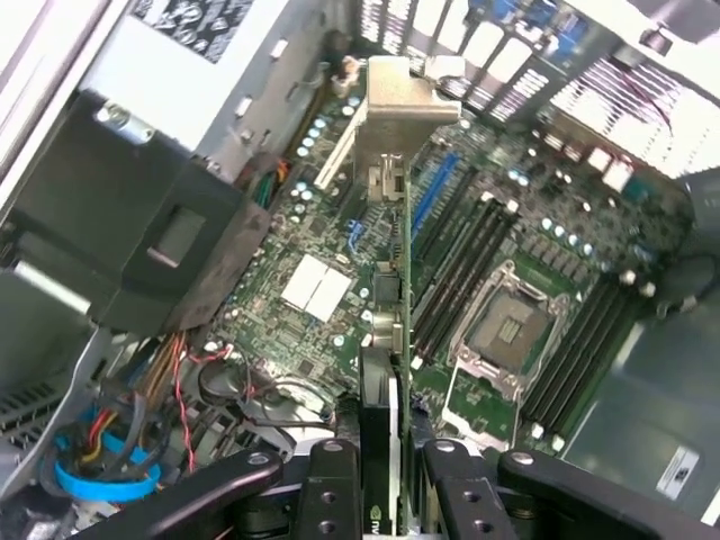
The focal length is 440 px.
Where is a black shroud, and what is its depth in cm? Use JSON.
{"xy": [170, 236], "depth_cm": 23.5}
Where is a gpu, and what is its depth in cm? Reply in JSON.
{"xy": [381, 393], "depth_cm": 13.2}
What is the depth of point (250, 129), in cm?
28.0
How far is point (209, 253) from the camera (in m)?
0.253
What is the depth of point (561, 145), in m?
0.359
